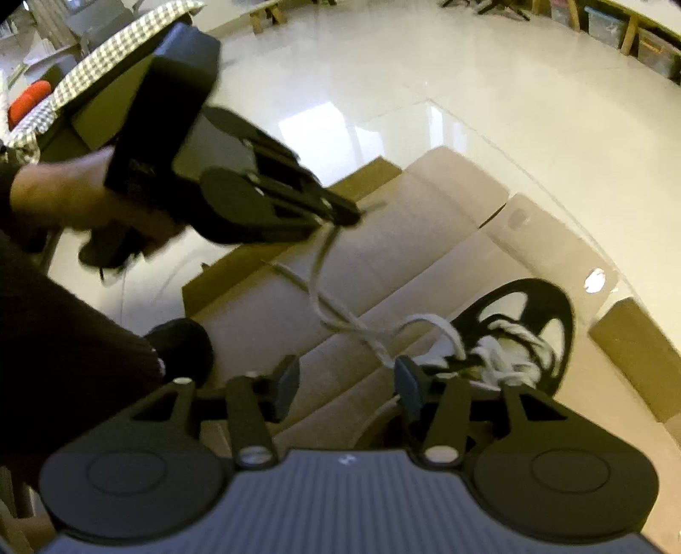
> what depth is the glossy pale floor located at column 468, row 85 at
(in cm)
Depth: 49 cm.
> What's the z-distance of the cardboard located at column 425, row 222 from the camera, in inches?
Roughly 13 in.
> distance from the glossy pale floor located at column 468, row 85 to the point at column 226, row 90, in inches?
I'd say 27 in.
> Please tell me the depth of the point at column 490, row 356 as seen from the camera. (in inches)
Maybe 7 in.
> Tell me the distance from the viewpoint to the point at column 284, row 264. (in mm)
Roughly 347 mm from the viewpoint.
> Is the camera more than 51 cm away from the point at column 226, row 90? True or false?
true
